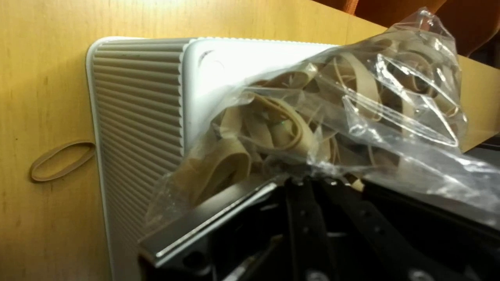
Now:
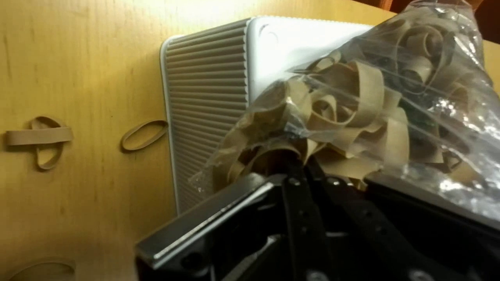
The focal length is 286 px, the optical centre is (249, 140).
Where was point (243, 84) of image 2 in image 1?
[178, 125]
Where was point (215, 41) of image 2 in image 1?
[146, 60]
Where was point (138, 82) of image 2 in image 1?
[55, 96]
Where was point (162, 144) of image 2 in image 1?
[89, 171]
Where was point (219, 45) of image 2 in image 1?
[151, 67]
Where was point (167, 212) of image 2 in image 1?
[96, 248]
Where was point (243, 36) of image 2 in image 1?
[178, 64]
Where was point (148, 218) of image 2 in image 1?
[70, 258]
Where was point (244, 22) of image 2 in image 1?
[181, 45]
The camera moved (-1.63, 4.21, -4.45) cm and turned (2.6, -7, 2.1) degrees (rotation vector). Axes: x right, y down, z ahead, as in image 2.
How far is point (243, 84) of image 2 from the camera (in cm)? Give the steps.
Match in image 1: (178, 125)
Lens distortion: small
Without the rotation = (178, 125) rotated by (-2.6, 7, -2.1) degrees = (214, 140)
Shift in y = 140 − 84 = 56 px
Pixels from centre = 140 − 140 = 0 px
Depth = (focal length × move down − pixels from centre × move ahead) / shift = (286 × 4.21 − 0 × (-4.45)) / 56 = (1204.06 − 0) / 56 = 1204.06 / 56 = 21.5 cm
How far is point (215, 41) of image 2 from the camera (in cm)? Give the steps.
Match in image 1: (146, 60)
Lens distortion: small
Without the rotation = (146, 60) rotated by (-2.6, 7, -2.1) degrees = (182, 79)
Shift in y = 79 − 41 = 38 px
Pixels from centre = 79 − 140 = -61 px
Depth = (focal length × move down − pixels from centre × move ahead) / shift = (286 × 4.21 − (-61) × (-4.45)) / 38 = (1204.06 − 271.45) / 38 = 932.61 / 38 = 24.5 cm
